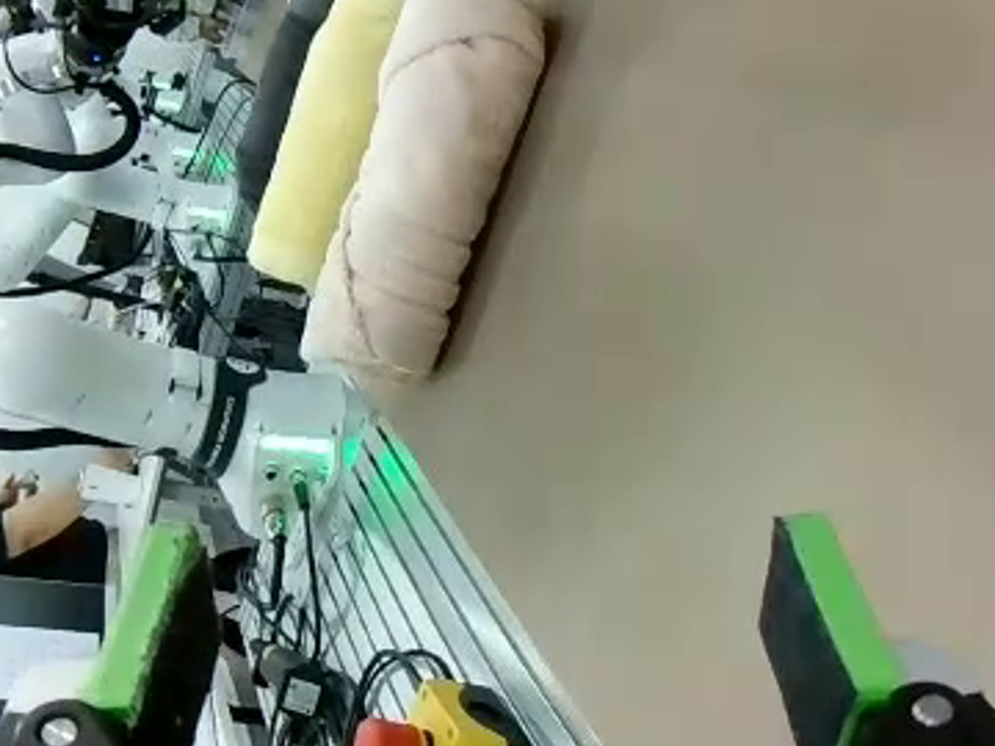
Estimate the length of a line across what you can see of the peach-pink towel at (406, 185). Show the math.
Real size ≈ 7.0 cm
Endpoints: (360, 169), (488, 215)
Size in pixels = sqrt((488 - 360)^2 + (215 - 169)^2) = 136 px
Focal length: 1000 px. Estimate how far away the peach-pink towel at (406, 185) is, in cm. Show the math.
Distance from the camera = focal length * real size / size in pixels = 1000 * 7.0 / 136 = 51.5 cm
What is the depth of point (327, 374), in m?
1.089
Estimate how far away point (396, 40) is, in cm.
50.2
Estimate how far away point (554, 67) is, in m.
0.500
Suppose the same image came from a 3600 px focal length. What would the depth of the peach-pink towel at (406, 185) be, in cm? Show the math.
Distance from the camera = focal length * real size / size in pixels = 3600 * 7.0 / 136 = 185.3 cm
